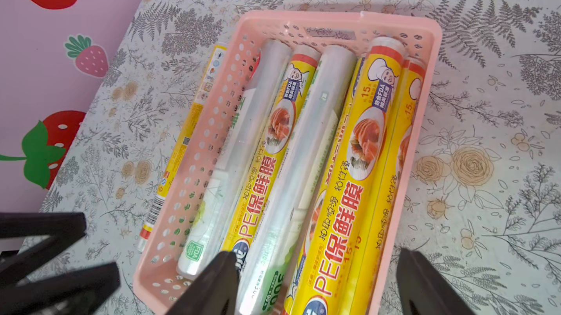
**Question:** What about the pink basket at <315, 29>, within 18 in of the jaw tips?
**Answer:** Yes.

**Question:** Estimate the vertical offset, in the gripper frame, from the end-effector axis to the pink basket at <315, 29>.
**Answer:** 1.4 in up.

